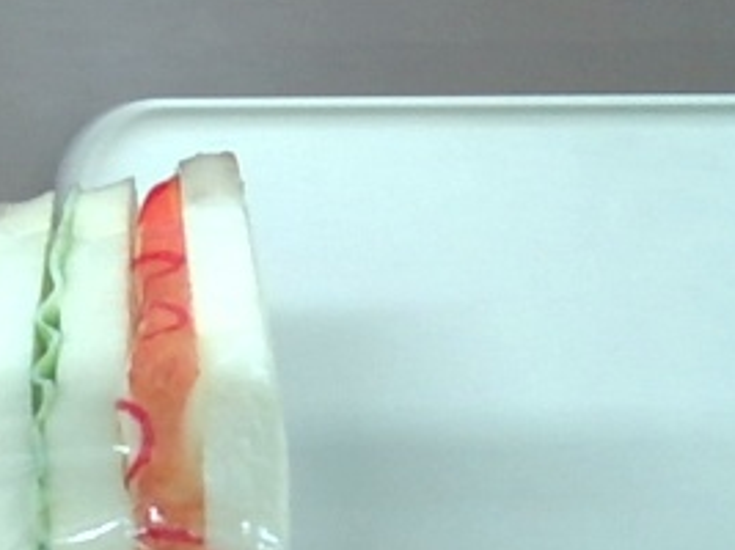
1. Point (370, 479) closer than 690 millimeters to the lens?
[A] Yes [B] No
A
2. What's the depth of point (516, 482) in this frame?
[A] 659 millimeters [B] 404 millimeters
B
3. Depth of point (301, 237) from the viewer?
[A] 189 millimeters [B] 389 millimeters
B
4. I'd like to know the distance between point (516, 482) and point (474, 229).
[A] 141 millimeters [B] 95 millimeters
B
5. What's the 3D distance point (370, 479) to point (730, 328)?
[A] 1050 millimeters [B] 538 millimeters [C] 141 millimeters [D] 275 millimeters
C
